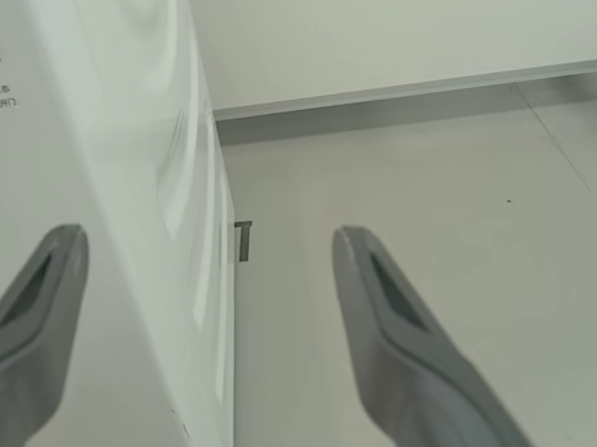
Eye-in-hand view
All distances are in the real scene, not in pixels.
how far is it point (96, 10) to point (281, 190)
Just about 0.588 meters.
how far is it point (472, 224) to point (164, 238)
Just about 0.492 meters.
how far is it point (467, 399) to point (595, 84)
Just about 1.029 meters.
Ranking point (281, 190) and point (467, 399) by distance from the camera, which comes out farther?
I'd go with point (281, 190).
